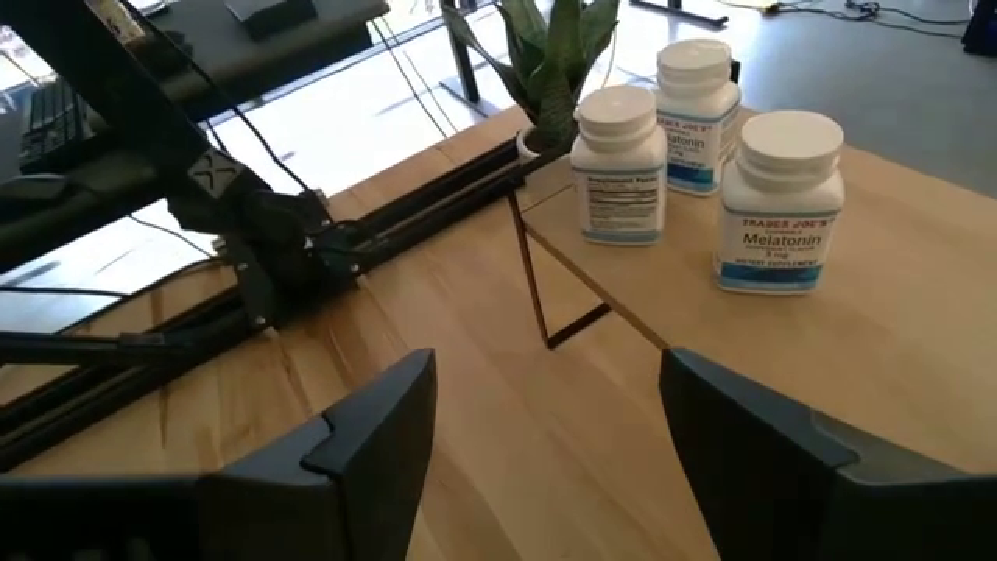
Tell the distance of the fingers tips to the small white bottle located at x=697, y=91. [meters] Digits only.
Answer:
0.226
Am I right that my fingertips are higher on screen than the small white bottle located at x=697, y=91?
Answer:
no
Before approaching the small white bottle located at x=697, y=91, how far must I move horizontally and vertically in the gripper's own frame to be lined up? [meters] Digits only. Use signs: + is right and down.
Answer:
[0.092, -0.057]
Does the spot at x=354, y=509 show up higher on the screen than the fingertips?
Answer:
no
